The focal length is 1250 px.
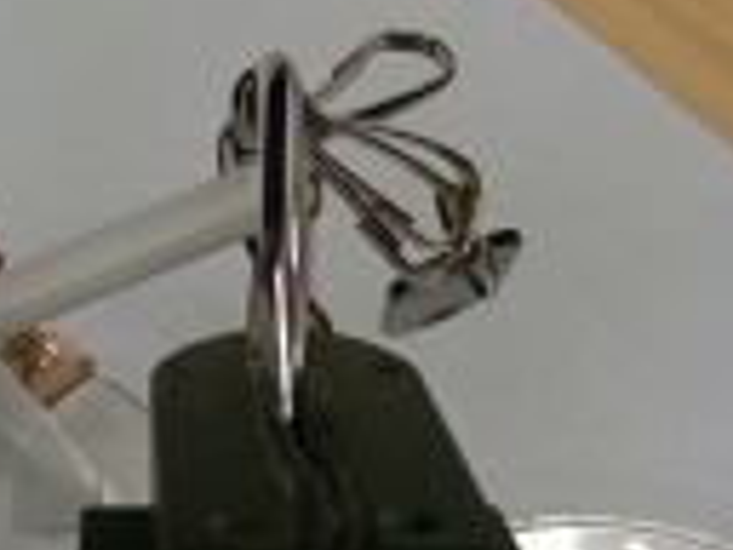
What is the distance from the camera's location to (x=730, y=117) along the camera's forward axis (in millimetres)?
340

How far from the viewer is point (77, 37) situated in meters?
0.316

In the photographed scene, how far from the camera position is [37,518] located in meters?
0.249

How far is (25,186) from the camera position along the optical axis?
303mm

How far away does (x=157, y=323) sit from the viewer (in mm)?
293

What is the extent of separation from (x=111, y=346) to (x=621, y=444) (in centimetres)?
11.9

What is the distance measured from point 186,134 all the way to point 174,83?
1.4 centimetres

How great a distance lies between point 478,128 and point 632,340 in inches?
2.47

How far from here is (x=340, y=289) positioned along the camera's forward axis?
0.997 ft

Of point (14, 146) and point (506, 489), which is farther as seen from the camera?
point (14, 146)

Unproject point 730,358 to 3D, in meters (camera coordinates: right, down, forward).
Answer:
(0.081, 0.020, 0.298)

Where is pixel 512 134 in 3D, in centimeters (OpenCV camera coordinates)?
(3.3, -3.3, 31.3)

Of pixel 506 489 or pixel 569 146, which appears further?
pixel 569 146

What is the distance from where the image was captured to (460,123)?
1.027ft

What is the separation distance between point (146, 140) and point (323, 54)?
49mm

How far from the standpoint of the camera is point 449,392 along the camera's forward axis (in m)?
0.292

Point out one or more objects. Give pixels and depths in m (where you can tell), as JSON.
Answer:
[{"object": "silver metal key ring", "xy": [277, 220]}, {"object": "thin white peg", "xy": [105, 266], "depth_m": 0.134}]
